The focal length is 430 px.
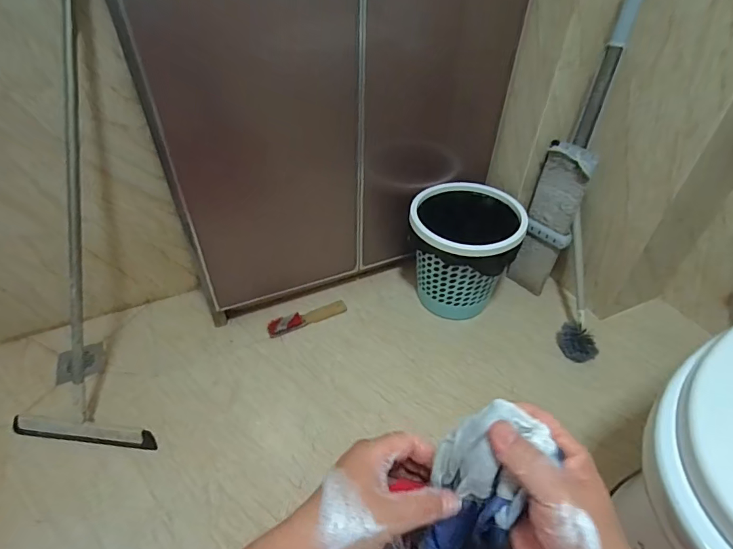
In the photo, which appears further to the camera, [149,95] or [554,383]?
[554,383]

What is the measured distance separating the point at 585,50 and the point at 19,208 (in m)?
1.205

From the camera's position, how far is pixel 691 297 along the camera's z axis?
3.554 ft

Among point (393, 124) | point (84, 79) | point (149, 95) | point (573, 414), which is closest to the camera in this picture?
point (149, 95)

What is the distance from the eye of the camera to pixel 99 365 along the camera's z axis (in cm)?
102.3

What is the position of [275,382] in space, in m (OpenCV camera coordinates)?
(-0.210, 0.249, 0.978)

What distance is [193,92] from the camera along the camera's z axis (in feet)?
2.585

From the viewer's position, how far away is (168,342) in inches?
41.79

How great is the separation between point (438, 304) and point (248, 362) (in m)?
0.489

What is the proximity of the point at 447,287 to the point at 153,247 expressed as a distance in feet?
2.413

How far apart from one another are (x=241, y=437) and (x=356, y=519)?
2.173 ft

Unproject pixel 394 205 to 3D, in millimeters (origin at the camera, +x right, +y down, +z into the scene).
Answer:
(74, -184, 1137)

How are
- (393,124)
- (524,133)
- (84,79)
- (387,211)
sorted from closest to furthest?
(84,79) → (524,133) → (387,211) → (393,124)

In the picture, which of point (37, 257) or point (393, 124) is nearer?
point (37, 257)

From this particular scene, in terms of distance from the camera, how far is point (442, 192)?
3.468 feet

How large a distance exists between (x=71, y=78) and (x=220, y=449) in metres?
0.727

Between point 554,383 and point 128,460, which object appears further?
point 554,383

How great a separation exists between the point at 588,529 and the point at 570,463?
1.71 inches

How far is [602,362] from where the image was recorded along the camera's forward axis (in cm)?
105.6

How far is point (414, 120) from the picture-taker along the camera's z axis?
1.786 meters

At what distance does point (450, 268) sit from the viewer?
3.232 ft

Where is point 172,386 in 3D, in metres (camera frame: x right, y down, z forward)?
(-0.443, 0.256, 0.975)

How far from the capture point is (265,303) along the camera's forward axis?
111.7 centimetres
